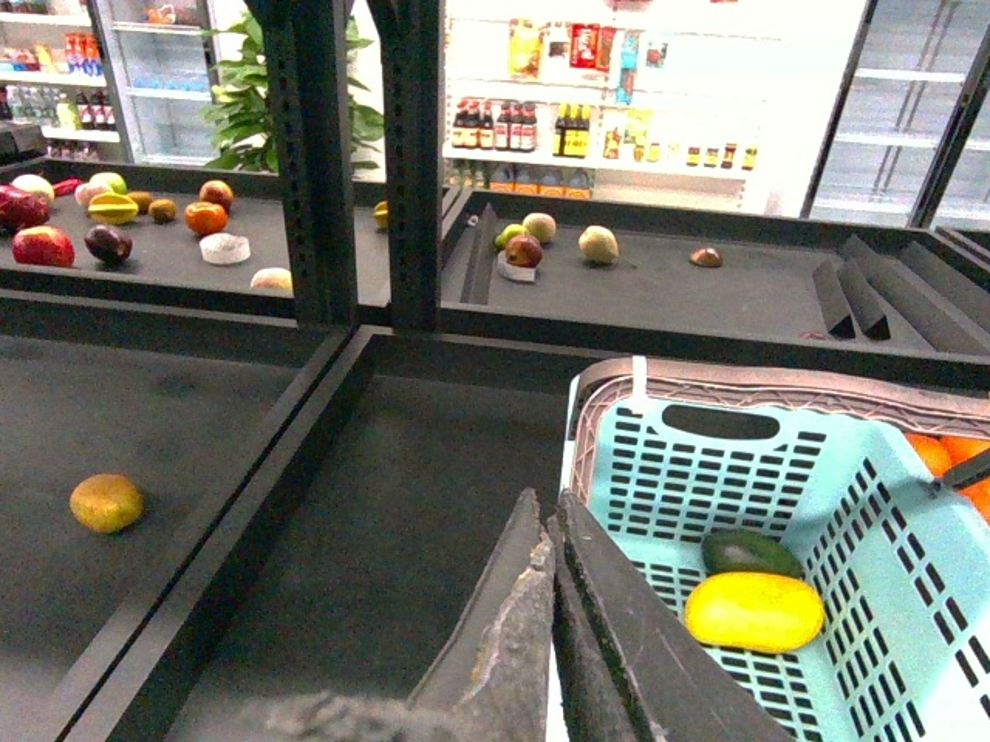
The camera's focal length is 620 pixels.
the green oval avocado near (727, 549) tip-to-tip length (centimeters) ... 8.0
